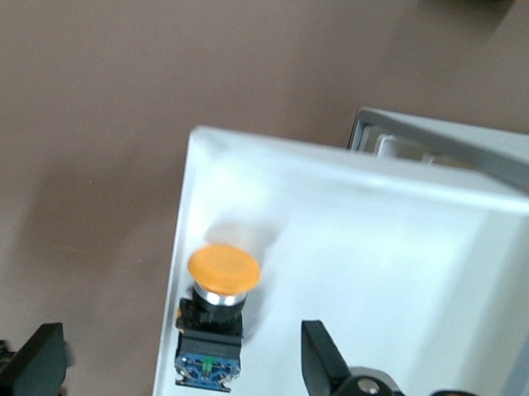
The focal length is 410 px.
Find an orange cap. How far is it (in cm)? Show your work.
Pixel: (224, 269)
Opposite edges: (190, 259), (258, 281)
Span in the image = sqrt((258 - 190)^2 + (281 - 259)^2) = 71 px
True span: about 3.6 cm
Depth = focal length * true span / span in the image = 410 * 3.6 / 71 = 20.8 cm
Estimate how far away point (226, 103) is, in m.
0.417
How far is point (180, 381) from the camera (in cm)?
22.5
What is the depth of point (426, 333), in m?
0.243
